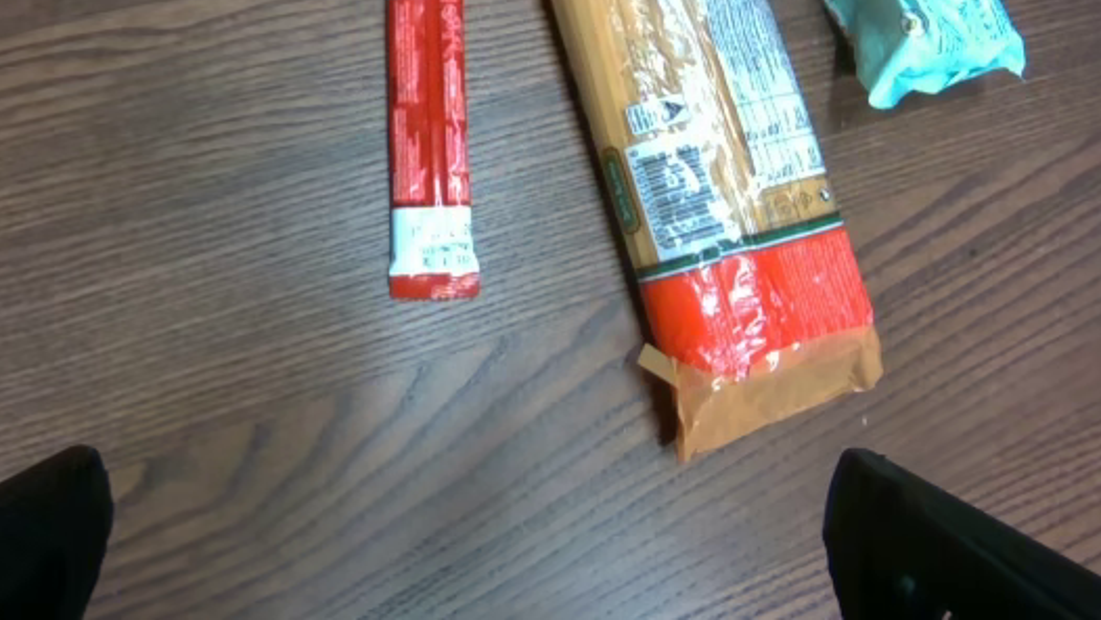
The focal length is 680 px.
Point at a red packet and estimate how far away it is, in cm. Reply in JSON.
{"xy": [436, 267], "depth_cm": 25.0}
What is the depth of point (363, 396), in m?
0.248
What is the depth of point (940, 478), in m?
0.279
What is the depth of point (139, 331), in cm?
23.8
